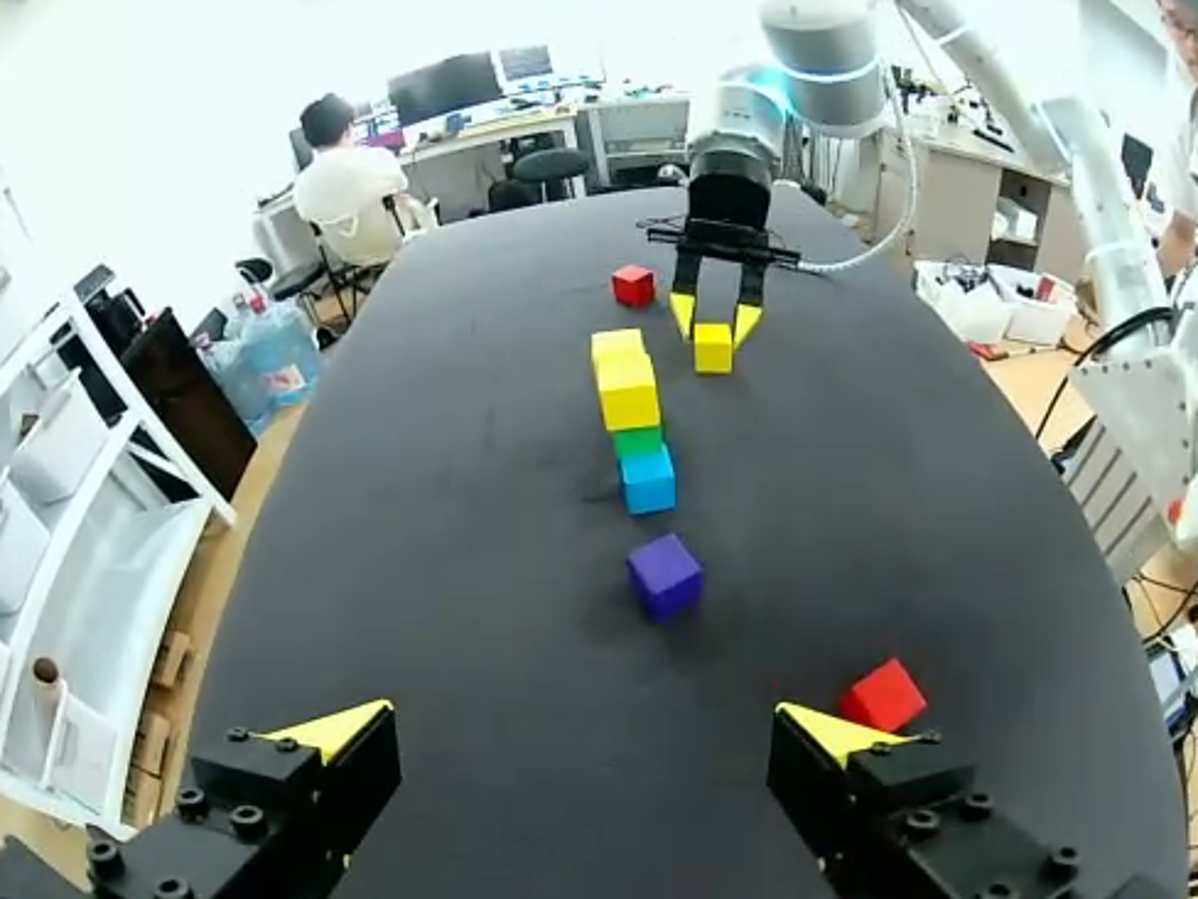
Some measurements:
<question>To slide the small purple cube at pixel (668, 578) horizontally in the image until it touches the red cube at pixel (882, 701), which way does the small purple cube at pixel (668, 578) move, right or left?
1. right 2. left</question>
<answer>1</answer>
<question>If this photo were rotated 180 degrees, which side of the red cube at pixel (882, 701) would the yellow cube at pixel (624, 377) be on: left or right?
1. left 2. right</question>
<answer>2</answer>
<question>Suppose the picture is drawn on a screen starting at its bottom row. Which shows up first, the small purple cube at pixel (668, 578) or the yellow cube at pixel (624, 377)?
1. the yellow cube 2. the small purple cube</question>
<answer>2</answer>
